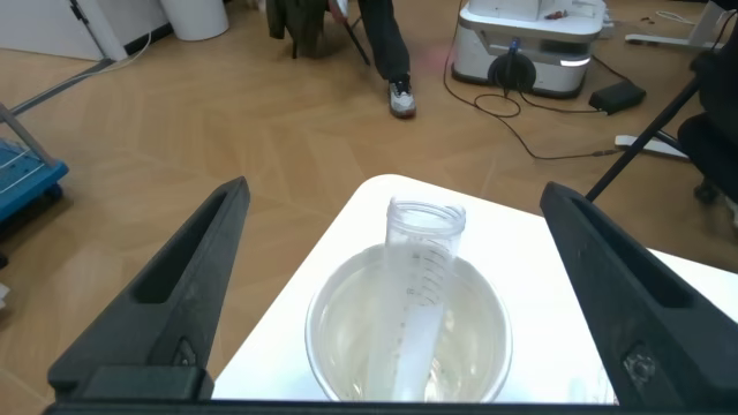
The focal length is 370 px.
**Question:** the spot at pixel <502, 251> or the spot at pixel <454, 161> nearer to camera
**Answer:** The spot at pixel <502, 251>.

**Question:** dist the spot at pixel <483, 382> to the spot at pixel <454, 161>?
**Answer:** 1.33 m.

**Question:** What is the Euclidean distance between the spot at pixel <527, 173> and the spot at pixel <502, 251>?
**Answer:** 1.20 m.

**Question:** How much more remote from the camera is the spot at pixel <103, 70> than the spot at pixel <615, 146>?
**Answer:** 0.74 m.

